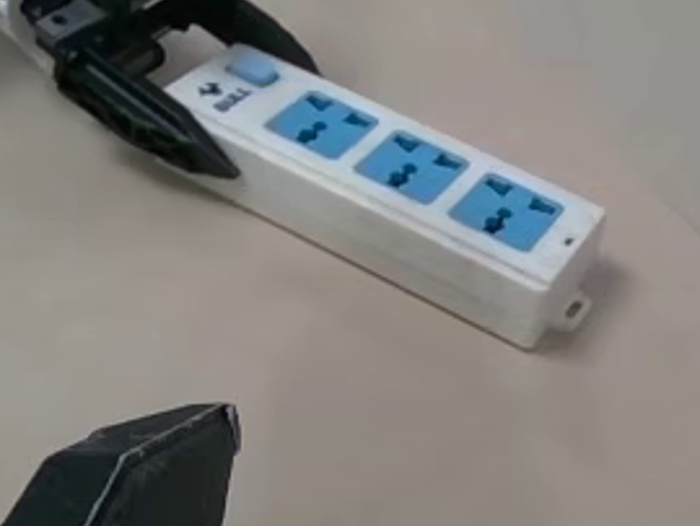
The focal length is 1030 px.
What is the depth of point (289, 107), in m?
0.391
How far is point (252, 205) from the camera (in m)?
0.397
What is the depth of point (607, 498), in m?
0.345
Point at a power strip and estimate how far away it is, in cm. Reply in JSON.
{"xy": [457, 226], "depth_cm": 36.2}
